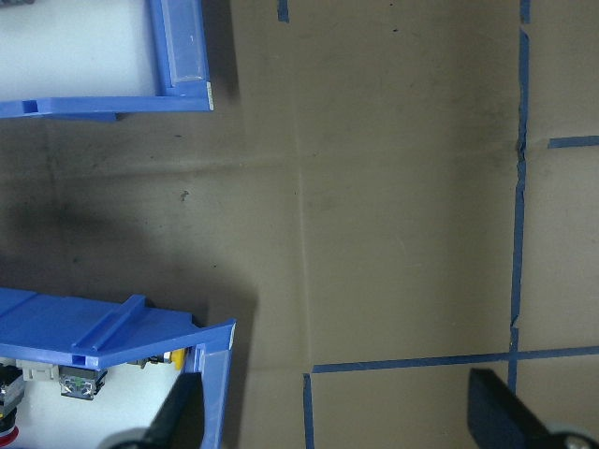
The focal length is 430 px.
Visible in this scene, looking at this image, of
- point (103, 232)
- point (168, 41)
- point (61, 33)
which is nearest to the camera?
point (168, 41)

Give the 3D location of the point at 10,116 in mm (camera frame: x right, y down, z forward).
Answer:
(-209, -77, 308)

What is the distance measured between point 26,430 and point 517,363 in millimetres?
568

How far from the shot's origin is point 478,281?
0.476 meters

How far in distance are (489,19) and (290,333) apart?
384mm

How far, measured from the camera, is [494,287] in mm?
478

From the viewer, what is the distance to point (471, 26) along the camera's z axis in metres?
0.424

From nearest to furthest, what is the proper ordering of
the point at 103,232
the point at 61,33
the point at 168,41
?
1. the point at 168,41
2. the point at 61,33
3. the point at 103,232

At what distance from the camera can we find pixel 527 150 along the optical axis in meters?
0.449

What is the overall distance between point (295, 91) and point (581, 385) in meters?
0.470

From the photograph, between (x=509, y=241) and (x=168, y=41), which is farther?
(x=509, y=241)

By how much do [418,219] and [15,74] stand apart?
0.428 meters

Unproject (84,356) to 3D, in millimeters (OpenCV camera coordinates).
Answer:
(-174, 106, 345)

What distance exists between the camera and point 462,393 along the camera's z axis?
1.653 ft

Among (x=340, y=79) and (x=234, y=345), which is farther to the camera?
(x=234, y=345)

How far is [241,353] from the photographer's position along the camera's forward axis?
491 mm

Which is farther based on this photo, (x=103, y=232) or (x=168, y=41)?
(x=103, y=232)

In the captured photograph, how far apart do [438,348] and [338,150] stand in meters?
0.252

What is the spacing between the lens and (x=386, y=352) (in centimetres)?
49.2

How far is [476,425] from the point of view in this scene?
13.8cm

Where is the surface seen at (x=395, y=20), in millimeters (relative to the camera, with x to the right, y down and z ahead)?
(90, -199, 422)

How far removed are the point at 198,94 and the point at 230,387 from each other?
0.326 metres

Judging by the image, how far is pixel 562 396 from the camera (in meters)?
0.506
